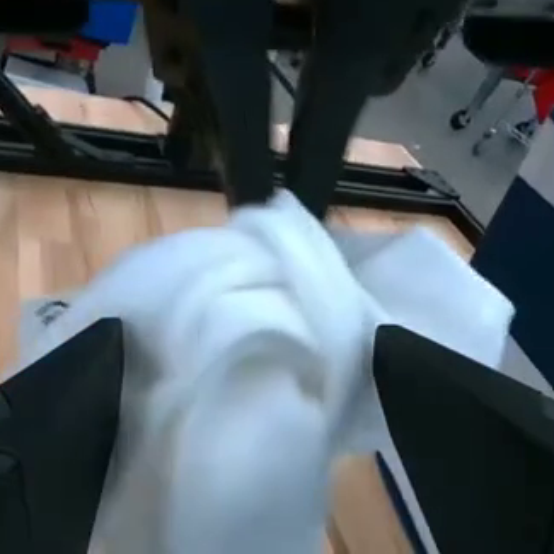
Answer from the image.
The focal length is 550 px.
How far back from the lens is the garment near (248, 316) in cm?

9.7

If the end effector should aim straight at the garment near (248, 316), what in-plane move is needed in cm? Positive means right and up.

(-0.2, +1.1)

